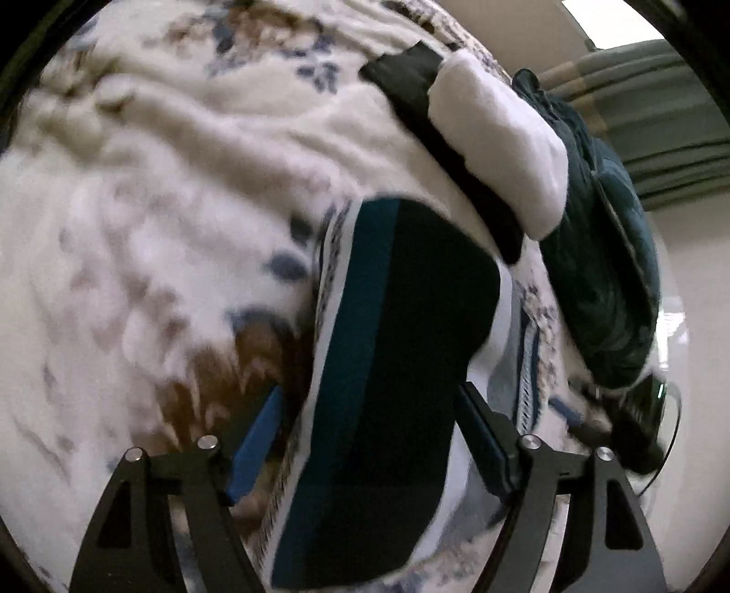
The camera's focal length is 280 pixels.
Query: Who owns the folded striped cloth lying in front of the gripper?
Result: I can't tell from the photo who owns it.
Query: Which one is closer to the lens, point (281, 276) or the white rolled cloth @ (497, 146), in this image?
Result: Point (281, 276).
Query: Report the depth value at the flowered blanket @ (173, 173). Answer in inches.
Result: Approx. 4.0 inches.
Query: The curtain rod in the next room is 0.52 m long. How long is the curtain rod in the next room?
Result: 0.52 m
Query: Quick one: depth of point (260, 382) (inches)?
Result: Approx. 4.9 inches.
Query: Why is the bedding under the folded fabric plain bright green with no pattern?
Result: It isn't plain green; it's a cream-coloured blanket with a brown and blue floral pattern.
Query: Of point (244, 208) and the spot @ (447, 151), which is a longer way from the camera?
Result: The spot @ (447, 151).
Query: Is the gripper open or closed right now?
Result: The gripper is open, with its two fingers spread apart.
